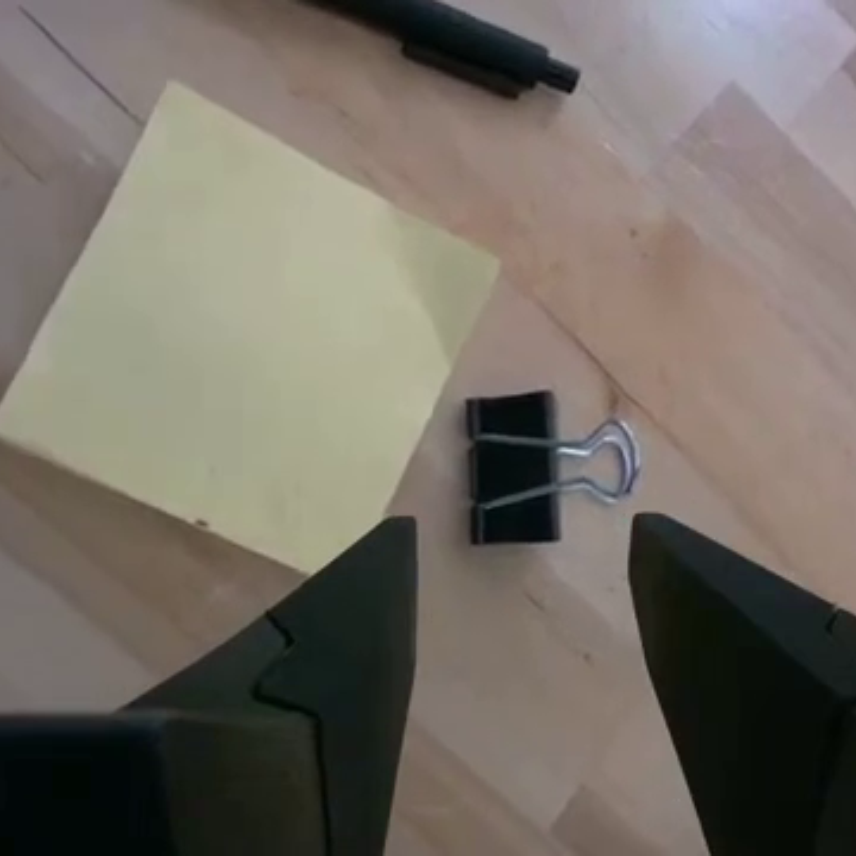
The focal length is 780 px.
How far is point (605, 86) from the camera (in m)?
0.197
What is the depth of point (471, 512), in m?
0.172
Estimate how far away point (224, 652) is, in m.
0.066
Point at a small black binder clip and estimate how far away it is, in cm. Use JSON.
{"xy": [521, 486], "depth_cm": 16.8}
